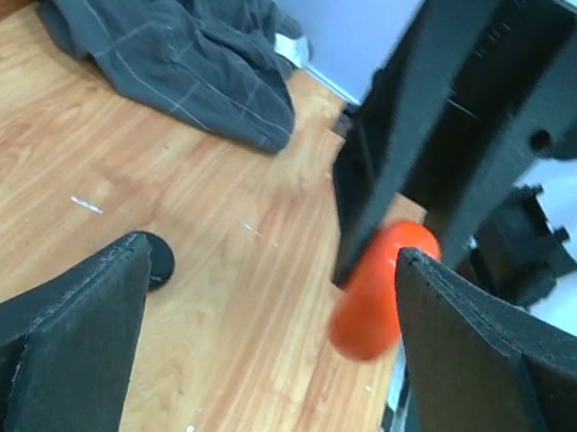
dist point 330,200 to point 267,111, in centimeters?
That's roughly 11.5 cm.
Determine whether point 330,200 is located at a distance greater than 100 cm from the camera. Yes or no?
no
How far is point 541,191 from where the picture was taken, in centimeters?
48.6 cm.
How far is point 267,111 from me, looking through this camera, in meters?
Estimated at 0.581 m.
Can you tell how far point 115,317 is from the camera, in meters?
Somewhere near 0.120 m.
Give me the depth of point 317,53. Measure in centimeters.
Close to 80.5 cm.
